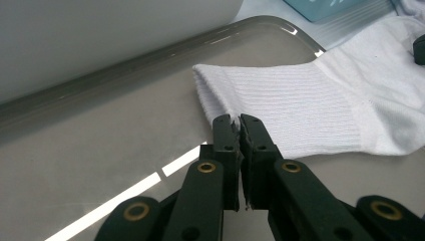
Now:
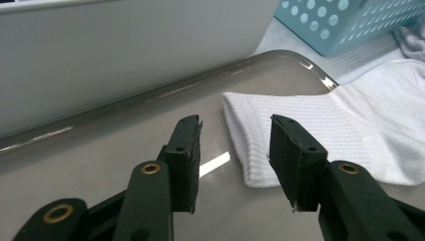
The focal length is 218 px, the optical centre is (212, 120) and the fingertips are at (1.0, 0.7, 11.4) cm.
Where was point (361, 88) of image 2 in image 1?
[352, 50]
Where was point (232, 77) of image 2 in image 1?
[212, 47]
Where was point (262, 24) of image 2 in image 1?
out of view
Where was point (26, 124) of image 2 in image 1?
out of view
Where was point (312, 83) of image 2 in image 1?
[298, 51]
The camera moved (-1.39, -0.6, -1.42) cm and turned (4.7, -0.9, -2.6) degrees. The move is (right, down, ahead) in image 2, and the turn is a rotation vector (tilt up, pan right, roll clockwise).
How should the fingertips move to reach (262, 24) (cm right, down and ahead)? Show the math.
Same point in image 1: out of view, so can't triangulate
Depth ≈ 17.8 cm
Right of the camera = (x - centre x) * depth / focal length = (262 - 212) * 17.8 / 218 = 4.1 cm
Down from the camera = (y - centre y) * depth / focal length = (24 - 120) * 17.8 / 218 = -7.8 cm
Offset = (right, down, depth) - fingertips = (4.1, -7.8, 17.8) - (1.0, 0.7, 11.4) = (3.1, -8.5, 6.4) cm
Between the fingers? no
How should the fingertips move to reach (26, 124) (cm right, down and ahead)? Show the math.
Same point in image 1: out of view, so can't triangulate
Depth ≈ 12.6 cm
Right of the camera ≈ -10.9 cm
Down from the camera ≈ 0.2 cm
Offset = (right, down, depth) - fingertips = (-10.9, 0.2, 12.6) - (1.0, 0.7, 11.4) = (-11.9, -0.5, 1.2) cm
Between the fingers? no
